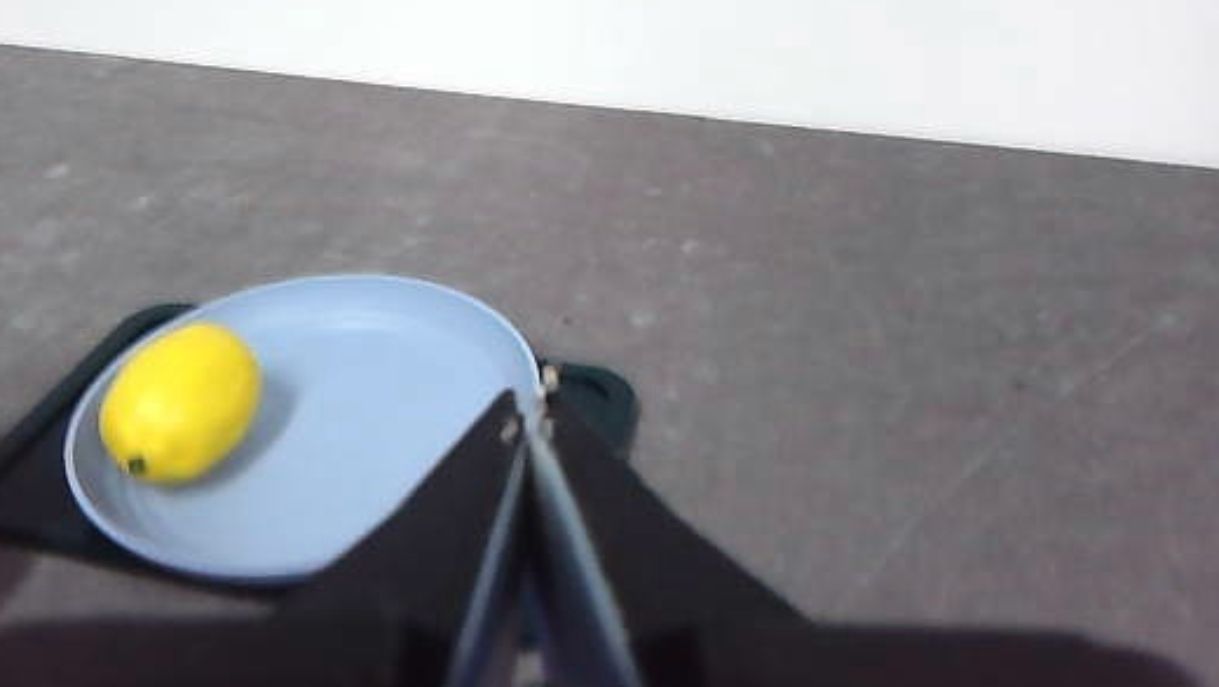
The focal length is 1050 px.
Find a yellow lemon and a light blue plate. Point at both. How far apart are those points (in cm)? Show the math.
Yellow lemon: pixel (179, 404), depth ≈ 42.1 cm
Light blue plate: pixel (383, 366), depth ≈ 50.6 cm
Offset in the image plane ≈ 6.9 cm
Depth offset = 50.6 - 42.1 = 8.5 cm
Distance = sqrt(offset in the image plane^2 + depth offset^2) = sqrt(6.9^2 + 8.5^2) = 10.9 cm
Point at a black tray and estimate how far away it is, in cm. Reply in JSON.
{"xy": [12, 498], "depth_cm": 44.0}
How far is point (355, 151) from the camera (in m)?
0.734
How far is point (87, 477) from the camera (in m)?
0.424
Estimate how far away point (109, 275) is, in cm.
59.8
